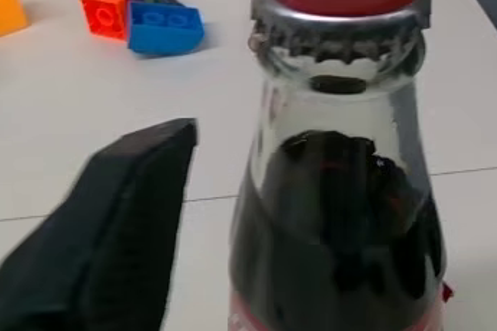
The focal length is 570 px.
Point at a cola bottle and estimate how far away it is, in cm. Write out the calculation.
Pixel: (340, 256)
Endpoints: (241, 184), (430, 184)
Apparent span = 430 - 241 = 189 px
Actual span ~ 3.8 cm
Depth = focal length * actual span / apparent span = 570 * 3.8 / 189 = 11.5 cm
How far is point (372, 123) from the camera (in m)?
0.097
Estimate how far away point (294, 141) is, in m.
0.100
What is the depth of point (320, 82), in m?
0.091
